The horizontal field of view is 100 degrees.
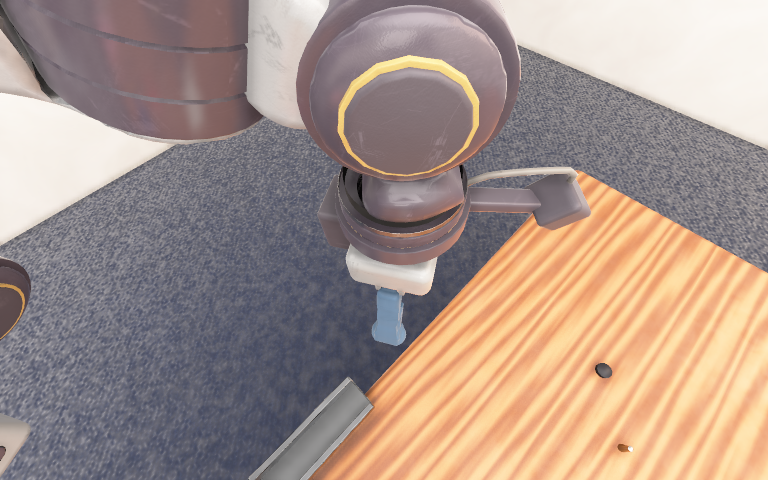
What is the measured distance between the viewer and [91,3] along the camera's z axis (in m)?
0.061

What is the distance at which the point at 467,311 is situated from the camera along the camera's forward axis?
50.7cm

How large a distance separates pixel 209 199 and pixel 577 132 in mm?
1944

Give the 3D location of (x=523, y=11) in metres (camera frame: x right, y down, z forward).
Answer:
(0.866, -1.419, 1.992)

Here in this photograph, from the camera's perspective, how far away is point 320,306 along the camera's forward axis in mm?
1295

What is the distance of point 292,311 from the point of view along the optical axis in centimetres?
128.9

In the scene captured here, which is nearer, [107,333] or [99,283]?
[107,333]

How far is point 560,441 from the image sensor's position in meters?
0.416

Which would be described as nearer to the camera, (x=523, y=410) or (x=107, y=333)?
(x=523, y=410)

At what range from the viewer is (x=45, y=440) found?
1100mm

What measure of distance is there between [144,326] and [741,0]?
282.6cm

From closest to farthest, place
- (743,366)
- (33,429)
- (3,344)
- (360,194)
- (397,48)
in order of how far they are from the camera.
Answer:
(397,48)
(360,194)
(743,366)
(33,429)
(3,344)

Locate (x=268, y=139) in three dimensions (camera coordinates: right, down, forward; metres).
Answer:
(-0.647, -0.563, 1.798)

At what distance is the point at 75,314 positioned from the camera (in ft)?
4.351

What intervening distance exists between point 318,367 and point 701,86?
89.38 inches

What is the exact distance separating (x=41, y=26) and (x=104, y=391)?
1.573 metres

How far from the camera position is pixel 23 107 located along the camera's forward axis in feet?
4.257

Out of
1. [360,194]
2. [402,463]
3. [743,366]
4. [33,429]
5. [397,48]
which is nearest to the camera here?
[397,48]

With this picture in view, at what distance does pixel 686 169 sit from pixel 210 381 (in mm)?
2302

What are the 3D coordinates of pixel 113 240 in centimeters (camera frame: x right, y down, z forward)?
(-126.7, 0.2, 150.3)

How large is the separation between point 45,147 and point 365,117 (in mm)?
2041

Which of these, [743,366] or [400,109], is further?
[743,366]

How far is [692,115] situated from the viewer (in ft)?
5.649
